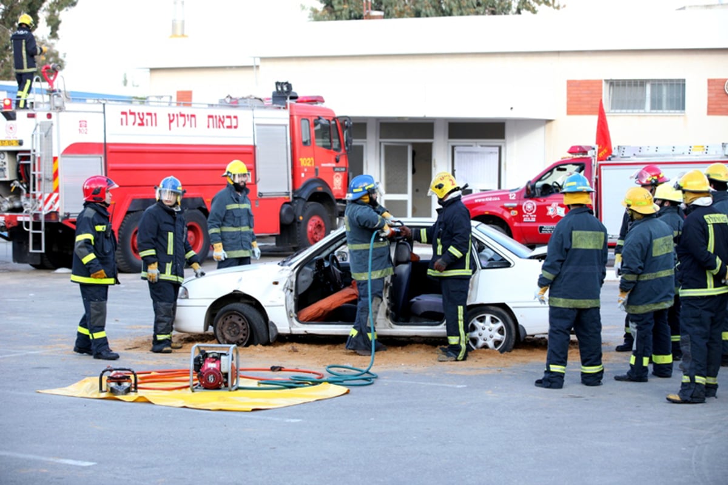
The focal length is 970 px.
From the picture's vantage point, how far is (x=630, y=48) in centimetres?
2478

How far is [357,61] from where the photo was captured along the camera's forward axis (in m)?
27.4

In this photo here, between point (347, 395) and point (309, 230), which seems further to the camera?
point (309, 230)

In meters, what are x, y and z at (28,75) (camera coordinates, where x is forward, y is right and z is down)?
(17.88, -6.18, -3.07)

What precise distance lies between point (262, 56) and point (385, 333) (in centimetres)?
1963

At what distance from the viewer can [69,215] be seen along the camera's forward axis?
670 inches

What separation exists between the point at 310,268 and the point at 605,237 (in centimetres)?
326

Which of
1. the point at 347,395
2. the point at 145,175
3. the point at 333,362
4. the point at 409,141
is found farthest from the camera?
the point at 409,141

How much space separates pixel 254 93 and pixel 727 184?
20.9 m

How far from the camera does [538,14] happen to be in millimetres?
25938

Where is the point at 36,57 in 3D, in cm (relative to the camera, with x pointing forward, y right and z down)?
(1878, -633, -358)

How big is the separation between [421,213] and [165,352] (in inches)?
695

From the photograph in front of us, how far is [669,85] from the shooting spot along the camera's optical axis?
25.1 m

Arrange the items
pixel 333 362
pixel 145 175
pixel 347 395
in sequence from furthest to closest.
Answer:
pixel 145 175 → pixel 333 362 → pixel 347 395

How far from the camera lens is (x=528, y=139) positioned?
26172mm

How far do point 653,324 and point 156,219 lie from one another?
5044 millimetres

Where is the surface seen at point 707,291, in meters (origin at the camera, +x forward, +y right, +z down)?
(7.86, 2.78, 0.39)

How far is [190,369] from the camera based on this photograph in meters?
7.91

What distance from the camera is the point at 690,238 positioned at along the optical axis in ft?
26.0

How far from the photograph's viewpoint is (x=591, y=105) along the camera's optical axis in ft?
83.5

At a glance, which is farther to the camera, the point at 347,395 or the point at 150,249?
the point at 150,249

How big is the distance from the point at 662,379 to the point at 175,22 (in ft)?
94.1

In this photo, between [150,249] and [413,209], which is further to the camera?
[413,209]
